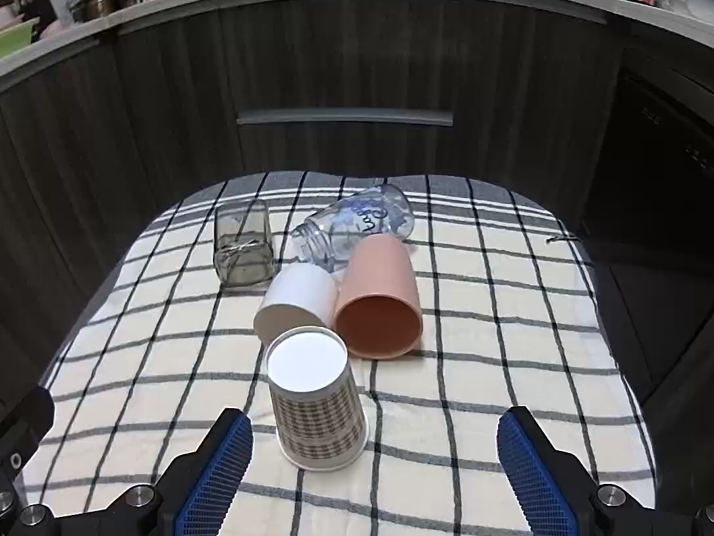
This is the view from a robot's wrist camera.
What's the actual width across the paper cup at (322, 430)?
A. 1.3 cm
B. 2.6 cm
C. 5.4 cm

C

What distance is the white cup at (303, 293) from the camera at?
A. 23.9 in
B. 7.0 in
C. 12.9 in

C

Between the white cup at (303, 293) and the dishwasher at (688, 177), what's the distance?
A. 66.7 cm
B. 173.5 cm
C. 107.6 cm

A

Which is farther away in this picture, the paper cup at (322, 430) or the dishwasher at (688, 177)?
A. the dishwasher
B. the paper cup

A

